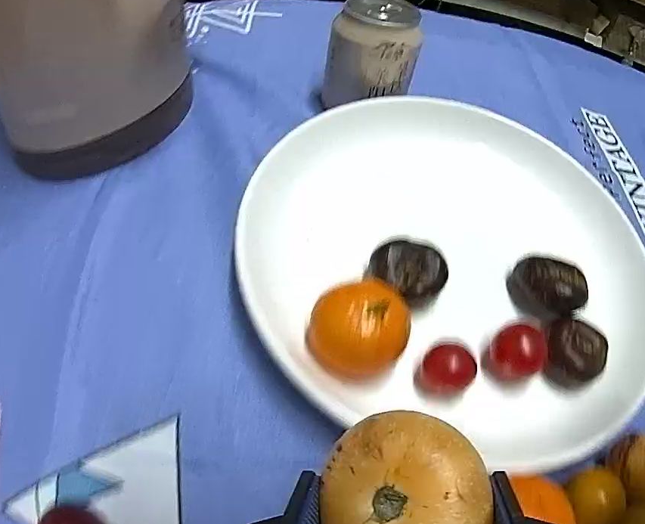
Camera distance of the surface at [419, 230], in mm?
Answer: about 288 mm
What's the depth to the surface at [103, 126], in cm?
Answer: about 28.9 cm
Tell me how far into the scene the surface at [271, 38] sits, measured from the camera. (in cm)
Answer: about 41.2 cm
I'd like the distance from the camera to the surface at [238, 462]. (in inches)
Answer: about 8.1 in
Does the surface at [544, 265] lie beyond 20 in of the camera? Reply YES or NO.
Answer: NO
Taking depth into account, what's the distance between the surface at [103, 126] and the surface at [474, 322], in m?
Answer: about 0.275 m
